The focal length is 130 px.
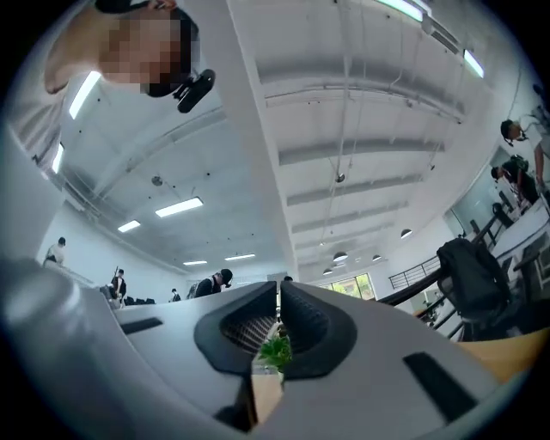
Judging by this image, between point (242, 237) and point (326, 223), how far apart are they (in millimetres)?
3268

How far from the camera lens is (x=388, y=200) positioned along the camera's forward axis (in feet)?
14.122

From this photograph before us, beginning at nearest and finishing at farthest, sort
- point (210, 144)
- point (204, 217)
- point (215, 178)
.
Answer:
point (210, 144), point (215, 178), point (204, 217)

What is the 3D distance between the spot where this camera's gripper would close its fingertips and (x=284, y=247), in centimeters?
247.3

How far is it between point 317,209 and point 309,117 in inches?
112.62

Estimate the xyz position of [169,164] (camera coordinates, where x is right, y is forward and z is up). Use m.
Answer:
(-2.319, 2.181, 1.151)

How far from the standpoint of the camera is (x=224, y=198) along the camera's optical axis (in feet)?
10.733

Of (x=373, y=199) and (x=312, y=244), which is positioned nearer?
(x=373, y=199)

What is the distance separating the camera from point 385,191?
3840mm

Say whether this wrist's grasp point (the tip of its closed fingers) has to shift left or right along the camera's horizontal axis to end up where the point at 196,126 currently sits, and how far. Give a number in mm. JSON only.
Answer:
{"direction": "left", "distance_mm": 1281}

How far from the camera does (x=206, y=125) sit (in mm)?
1609

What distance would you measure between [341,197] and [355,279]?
571.0cm

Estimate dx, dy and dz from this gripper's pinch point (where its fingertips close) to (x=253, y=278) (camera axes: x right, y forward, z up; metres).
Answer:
(-1.090, 5.441, -2.721)

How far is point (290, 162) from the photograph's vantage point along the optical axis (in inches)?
99.78

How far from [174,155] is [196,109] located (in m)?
1.152

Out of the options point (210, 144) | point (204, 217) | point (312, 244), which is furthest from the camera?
point (312, 244)

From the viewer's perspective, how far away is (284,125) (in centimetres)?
204.1

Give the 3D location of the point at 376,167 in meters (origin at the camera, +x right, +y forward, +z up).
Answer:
(2.824, 3.034, 1.462)

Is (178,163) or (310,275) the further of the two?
(310,275)

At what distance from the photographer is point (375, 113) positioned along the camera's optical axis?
1.772m

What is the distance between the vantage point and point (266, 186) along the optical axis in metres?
1.221

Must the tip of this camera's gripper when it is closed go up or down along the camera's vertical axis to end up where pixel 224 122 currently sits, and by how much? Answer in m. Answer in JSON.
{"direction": "up", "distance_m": 1.515}

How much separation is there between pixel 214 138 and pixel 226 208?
1.999 m

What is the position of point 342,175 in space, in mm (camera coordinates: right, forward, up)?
(1140, 2094, 752)

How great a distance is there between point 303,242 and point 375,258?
4654mm

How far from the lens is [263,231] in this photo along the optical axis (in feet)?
15.788

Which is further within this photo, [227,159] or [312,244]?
[312,244]
